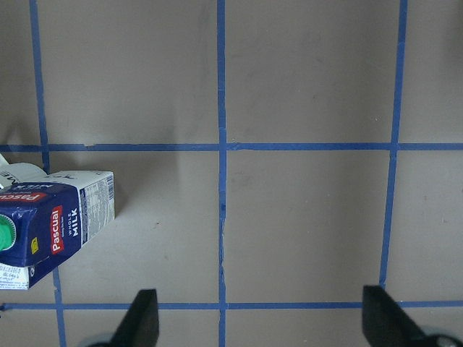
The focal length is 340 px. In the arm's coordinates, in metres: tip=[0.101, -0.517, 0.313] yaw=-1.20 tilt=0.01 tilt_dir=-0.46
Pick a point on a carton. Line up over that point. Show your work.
Carton: pixel (50, 223)
Going straight down, the gripper lands at: (240, 191)
Offset right in the image: about -0.181 m
Offset up in the image: about 0.000 m
Image right, in the arm's axes = (cos(yaw), sin(yaw)) = (cos(-1.20), sin(-1.20)) = (0.362, -0.932)
Image up, in the arm's axes = (-sin(yaw), cos(yaw)) = (0.932, 0.362)
Move = offset right * image right + offset up * image up = -0.181 * (0.362, -0.932) + 0.000 * (0.932, 0.362) = (-0.066, 0.169) m
Goal = tip + move = (0.101, -0.517) + (-0.066, 0.169) = (0.035, -0.348) m
Length of the move = sqrt((-0.066)^2 + 0.169^2) = 0.181 m
Lined up before the move (within 0.02 m)? 0.181 >= 0.02, so no
